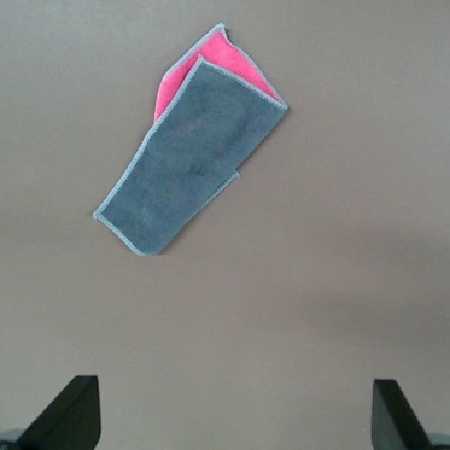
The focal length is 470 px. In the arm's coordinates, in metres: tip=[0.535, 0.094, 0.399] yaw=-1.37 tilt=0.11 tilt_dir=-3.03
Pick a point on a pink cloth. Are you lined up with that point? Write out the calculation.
Pink cloth: pixel (212, 47)
Spot straight below the gripper: (261, 195)
Gap right in the image ≈ -0.050 m
Gap up in the image ≈ 0.166 m
Image right, in the arm's axes = (cos(yaw), sin(yaw)) = (cos(-1.37), sin(-1.37)) = (0.199, -0.980)
Image up, in the arm's axes = (-sin(yaw), cos(yaw)) = (0.980, 0.199)
Move = gap right × image right + gap up × image up = -0.050 × (0.199, -0.980) + 0.166 × (0.980, 0.199) = (0.153, 0.082) m
Goal = tip + move = (0.535, 0.094) + (0.153, 0.082) = (0.688, 0.176) m
Distance to move = √(0.153² + 0.082²) = 0.174 m
Lined up (within 0.02 m)? 0.174 ≥ 0.02, so no
